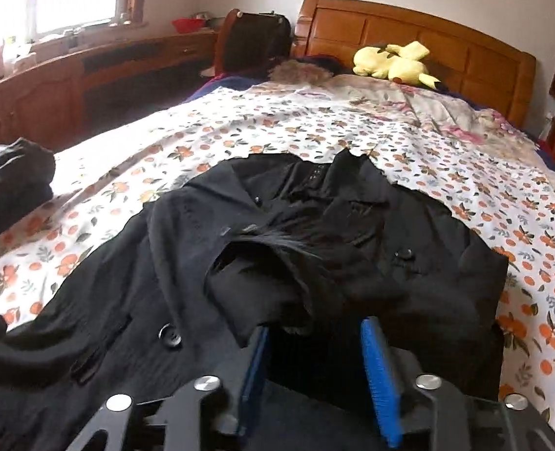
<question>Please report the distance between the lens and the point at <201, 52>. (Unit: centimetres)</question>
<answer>It's about 160.3 centimetres away.</answer>
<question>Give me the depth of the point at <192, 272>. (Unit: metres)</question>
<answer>Estimated at 0.309 metres.</answer>
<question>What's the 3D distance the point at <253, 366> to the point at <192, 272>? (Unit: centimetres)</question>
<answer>They're about 23.8 centimetres apart.</answer>
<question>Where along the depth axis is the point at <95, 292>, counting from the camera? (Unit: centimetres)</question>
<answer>That's 28.0 centimetres.</answer>
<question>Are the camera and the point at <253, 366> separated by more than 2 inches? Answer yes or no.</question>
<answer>yes</answer>
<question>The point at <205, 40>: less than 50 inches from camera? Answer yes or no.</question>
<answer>no</answer>
